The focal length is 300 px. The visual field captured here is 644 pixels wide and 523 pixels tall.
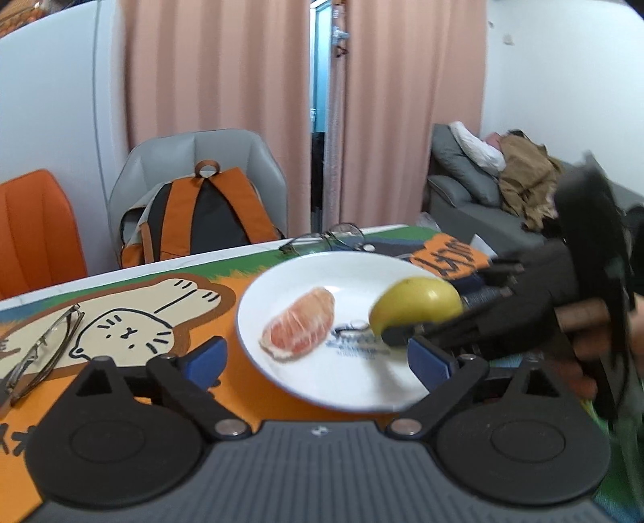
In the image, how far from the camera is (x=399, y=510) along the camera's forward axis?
3.6cm

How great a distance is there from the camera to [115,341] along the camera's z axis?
242 millimetres

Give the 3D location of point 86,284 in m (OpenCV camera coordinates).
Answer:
(-0.323, 0.022, 0.326)

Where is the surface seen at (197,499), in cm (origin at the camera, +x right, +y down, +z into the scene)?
(-2.1, 4.0, 3.7)

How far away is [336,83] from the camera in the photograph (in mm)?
1331

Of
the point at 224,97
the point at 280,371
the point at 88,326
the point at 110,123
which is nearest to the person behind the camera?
the point at 280,371

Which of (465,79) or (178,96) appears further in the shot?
(465,79)

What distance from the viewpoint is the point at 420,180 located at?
192.9 centimetres

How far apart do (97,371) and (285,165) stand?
1.51 m

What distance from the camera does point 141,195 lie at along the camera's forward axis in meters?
0.64

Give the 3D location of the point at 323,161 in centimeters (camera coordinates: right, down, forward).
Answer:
(2.9, -61.6, 164.5)

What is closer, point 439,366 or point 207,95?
point 439,366

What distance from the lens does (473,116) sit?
1965 mm

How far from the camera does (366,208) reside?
5.917 ft

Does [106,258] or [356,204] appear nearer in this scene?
[106,258]

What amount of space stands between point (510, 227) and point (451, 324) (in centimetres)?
168.4

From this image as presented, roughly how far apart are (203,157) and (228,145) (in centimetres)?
7.7

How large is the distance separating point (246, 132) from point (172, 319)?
0.62m

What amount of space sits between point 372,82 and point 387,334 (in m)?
1.62

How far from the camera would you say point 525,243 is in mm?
1302

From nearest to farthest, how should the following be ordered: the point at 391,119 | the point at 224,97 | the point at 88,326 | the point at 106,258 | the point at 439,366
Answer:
the point at 439,366
the point at 88,326
the point at 106,258
the point at 224,97
the point at 391,119

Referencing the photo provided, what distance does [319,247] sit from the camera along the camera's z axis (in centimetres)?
41.3

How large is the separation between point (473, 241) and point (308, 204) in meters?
0.99
